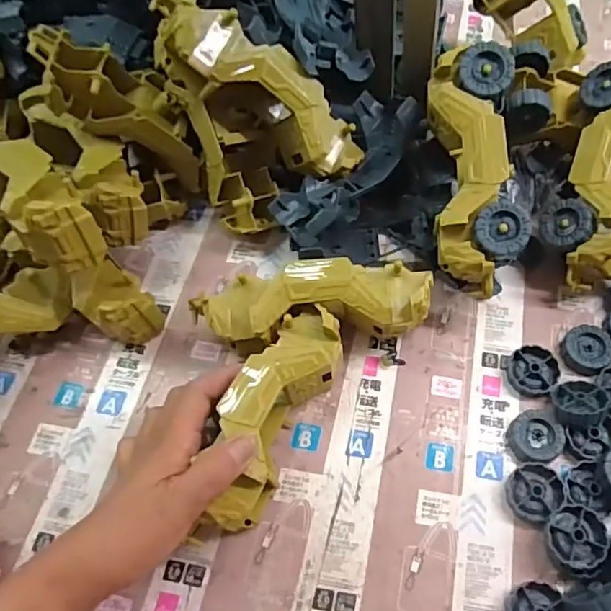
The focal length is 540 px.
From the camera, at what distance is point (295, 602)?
0.330 metres

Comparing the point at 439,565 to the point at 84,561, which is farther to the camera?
the point at 439,565

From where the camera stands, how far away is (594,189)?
0.391 metres

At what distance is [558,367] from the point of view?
0.393m

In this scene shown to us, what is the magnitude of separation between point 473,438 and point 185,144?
1.075 feet

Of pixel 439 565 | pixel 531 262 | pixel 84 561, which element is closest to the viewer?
pixel 84 561

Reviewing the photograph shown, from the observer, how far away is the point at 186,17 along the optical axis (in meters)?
0.386

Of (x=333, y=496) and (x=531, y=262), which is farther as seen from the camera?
(x=531, y=262)

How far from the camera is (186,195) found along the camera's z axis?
520 millimetres

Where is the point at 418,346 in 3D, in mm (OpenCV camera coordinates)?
(93, 35, 417)

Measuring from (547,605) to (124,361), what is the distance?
358 mm

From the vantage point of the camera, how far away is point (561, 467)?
36.0cm

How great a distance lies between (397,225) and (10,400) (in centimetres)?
34.3

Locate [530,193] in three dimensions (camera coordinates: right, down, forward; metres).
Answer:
(0.201, -0.095, 0.461)

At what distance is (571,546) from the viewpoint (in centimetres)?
31.0

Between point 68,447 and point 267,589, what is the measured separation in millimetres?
186

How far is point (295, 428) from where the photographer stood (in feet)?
1.288

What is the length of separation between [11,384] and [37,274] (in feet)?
0.307

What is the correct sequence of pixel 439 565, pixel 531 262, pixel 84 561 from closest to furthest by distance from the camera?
1. pixel 84 561
2. pixel 439 565
3. pixel 531 262

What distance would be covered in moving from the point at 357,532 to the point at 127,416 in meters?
0.195

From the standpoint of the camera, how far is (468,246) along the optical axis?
369 millimetres

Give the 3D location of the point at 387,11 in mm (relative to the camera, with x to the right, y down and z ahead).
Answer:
(66, -215, 420)
